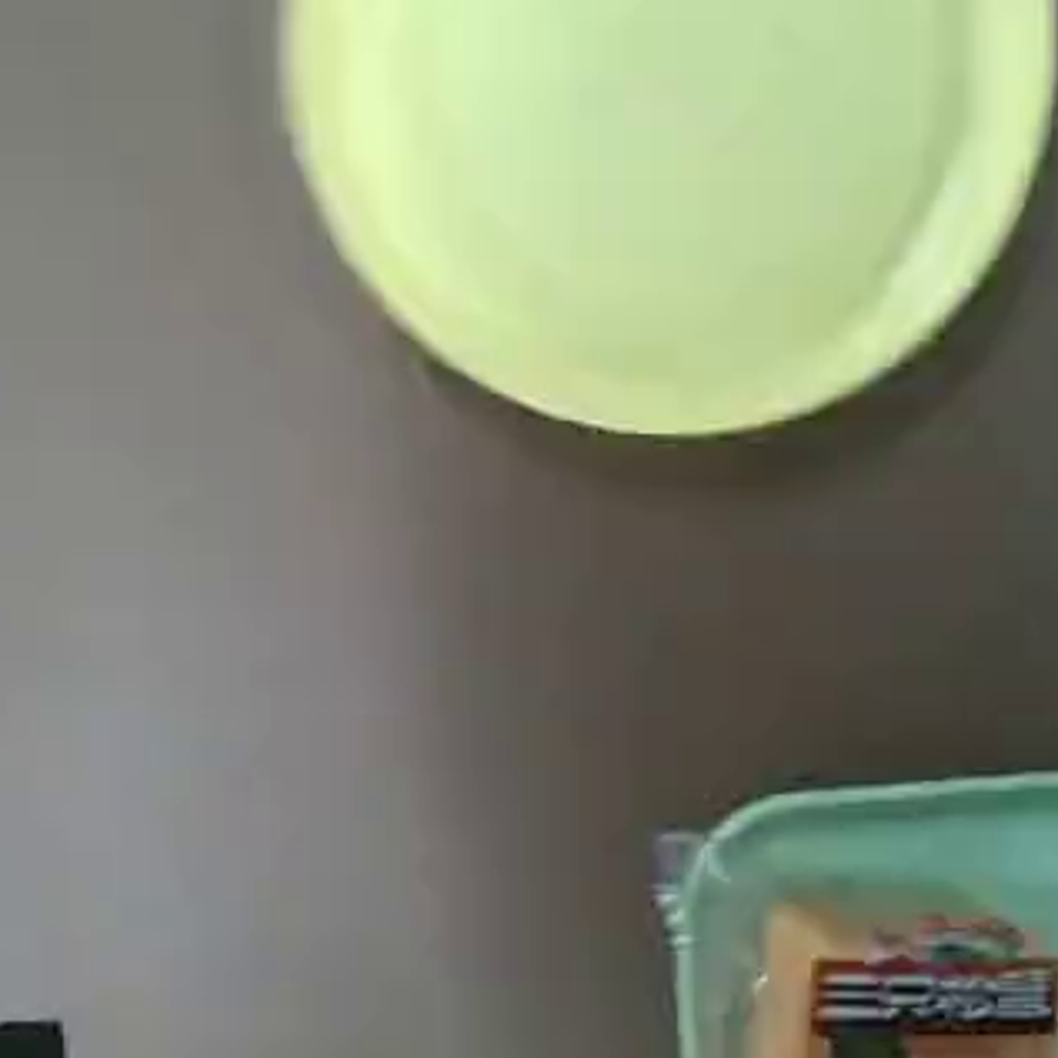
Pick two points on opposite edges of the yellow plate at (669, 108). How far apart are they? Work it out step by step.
Physical size ≈ 18.9 cm
Edges: (285, 123), (1049, 123)
Size in pixels = 1049 - 285 = 764 px
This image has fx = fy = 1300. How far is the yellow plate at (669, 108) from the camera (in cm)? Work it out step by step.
Distance = focal length · physical size / size in pixels = 1300 · 18.9 / 764 = 32.2 cm
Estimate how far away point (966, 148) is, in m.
0.327
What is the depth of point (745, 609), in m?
0.347
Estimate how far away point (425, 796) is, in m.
0.349
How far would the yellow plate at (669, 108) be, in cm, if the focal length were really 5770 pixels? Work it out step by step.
Distance = focal length · physical size / size in pixels = 5770 · 18.9 / 764 = 142.7 cm
